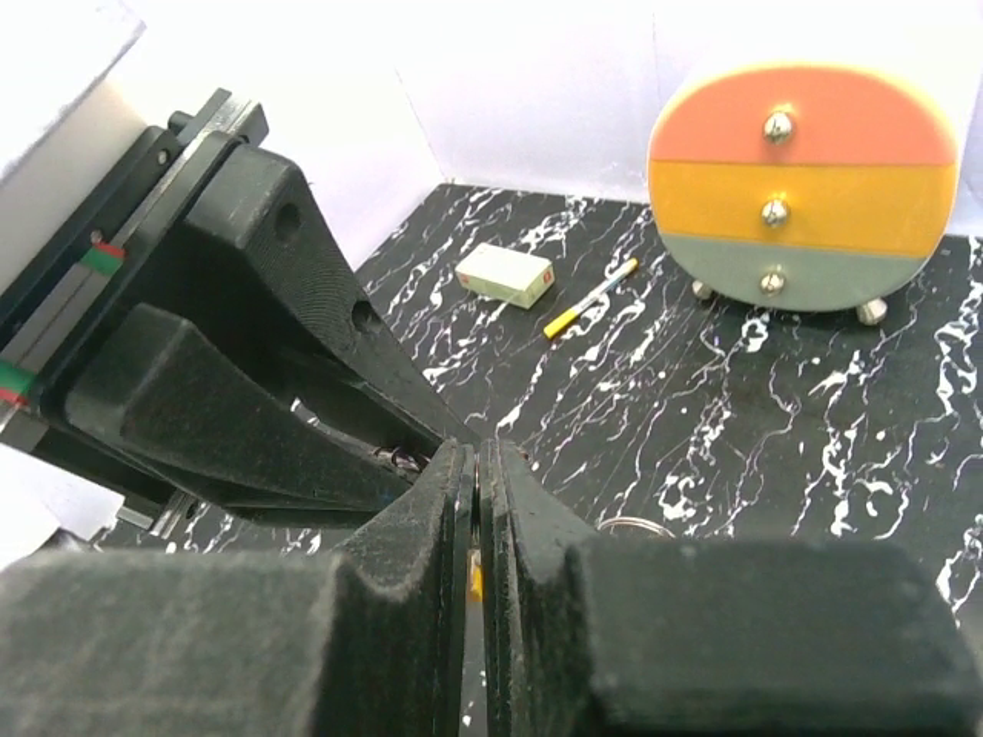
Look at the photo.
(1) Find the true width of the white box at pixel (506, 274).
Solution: 6.2 cm.
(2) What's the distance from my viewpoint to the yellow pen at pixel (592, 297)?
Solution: 68.9 cm.
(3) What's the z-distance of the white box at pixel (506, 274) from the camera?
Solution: 71.6 cm.
